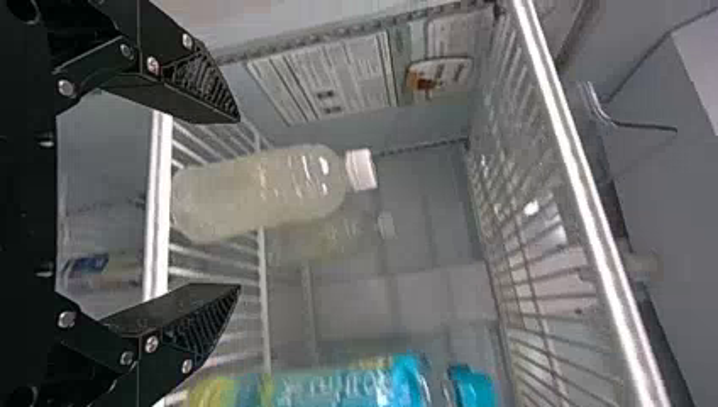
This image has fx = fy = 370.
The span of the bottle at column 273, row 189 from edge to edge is 5.6 cm.
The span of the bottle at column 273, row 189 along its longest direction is 15.4 cm.
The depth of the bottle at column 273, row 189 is 26.9 cm.
